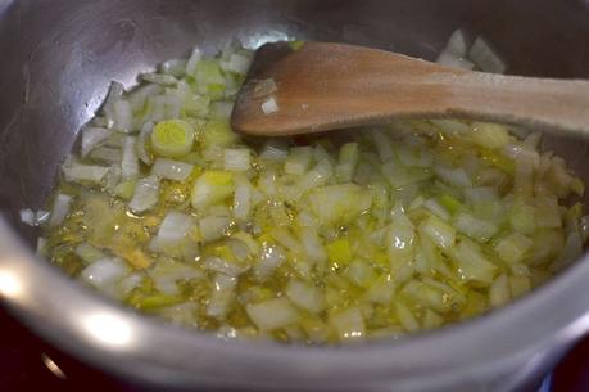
Give the depth of the chopped onion at column 272, row 314 relative to the camera.
Options: 0.085 metres | 0.336 metres | 0.169 metres
0.336 metres
In the actual world, the spot at column 318, row 230 is how far from the chopped onion at column 272, row 314?
Options: 0.143 metres | 0.074 metres | 0.038 metres | 0.020 metres
0.038 metres
If you stretched a string from the spot at column 244, row 314 straight to the diced onion piece at column 339, row 203, how long would it be?
Options: 0.034 metres | 0.050 metres
0.050 metres
